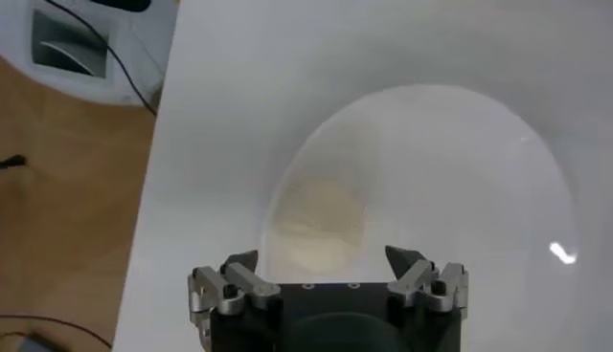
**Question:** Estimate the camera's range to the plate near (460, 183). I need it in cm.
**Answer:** 32.2

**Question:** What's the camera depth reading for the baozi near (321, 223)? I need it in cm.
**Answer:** 30.9

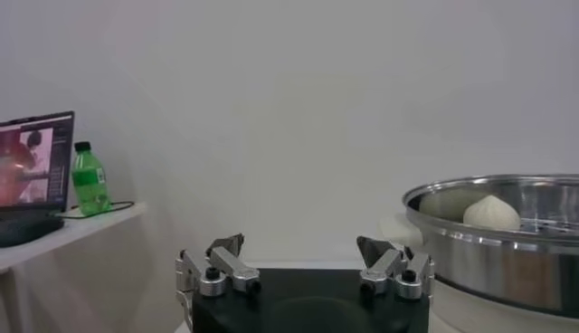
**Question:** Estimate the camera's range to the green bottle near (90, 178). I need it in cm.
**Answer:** 67.2

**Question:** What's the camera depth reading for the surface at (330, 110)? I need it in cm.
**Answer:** 71.7

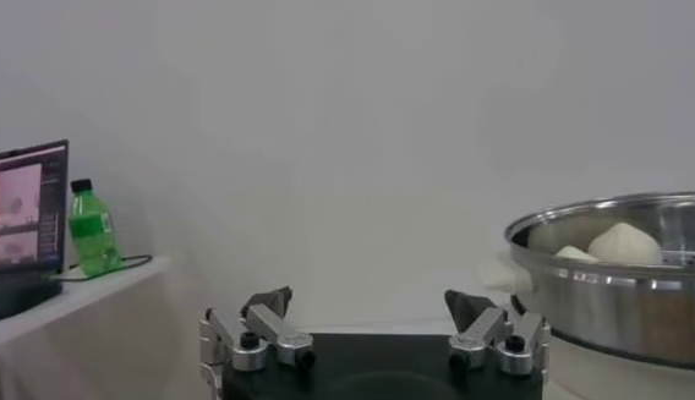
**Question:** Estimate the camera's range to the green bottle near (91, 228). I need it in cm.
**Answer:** 69.7

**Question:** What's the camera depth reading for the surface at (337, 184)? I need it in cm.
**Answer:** 78.2

